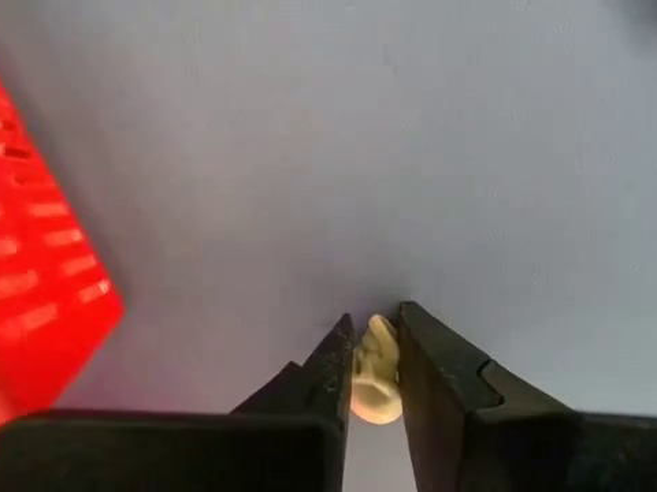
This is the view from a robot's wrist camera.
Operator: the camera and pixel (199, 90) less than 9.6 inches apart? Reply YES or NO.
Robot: YES.
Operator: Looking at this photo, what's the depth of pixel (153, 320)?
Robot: 4.6 inches.
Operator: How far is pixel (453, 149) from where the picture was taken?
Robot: 4.1 inches.
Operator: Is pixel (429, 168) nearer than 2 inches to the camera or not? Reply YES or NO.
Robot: NO.
